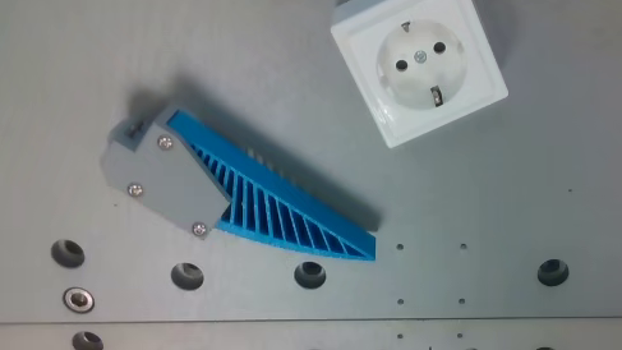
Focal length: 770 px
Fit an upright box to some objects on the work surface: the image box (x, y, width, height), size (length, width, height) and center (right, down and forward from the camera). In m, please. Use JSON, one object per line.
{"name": "blue plastic finger gripper", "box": [167, 110, 208, 151], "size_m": [0.120, 0.035, 0.035], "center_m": [-0.023, 0.014, 0.414]}

